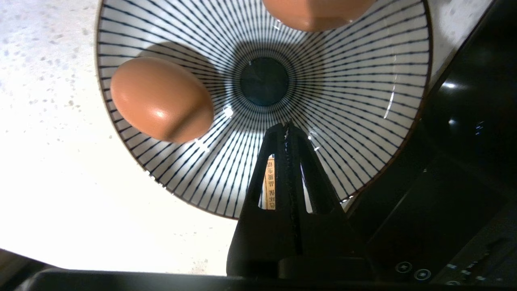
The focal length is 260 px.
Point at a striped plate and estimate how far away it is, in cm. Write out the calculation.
Location: (358, 65)
Edges: (108, 109), (419, 109)
Span in the image = 419 − 108 = 311 px
Real span ≈ 18.0 cm
Depth = focal length × real span / span in the image = 260 × 18.0 / 311 = 15.0 cm
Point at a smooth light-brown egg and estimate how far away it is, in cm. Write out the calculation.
Location: (162, 100)
Edges: (116, 70), (208, 129)
Span in the image = √((208 − 116)² + (129 − 70)²) = 109 px
Real span ≈ 5.7 cm
Depth = focal length × real span / span in the image = 260 × 5.7 / 109 = 13.6 cm
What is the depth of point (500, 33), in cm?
15.0
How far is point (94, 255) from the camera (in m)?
0.236
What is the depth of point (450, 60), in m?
0.162
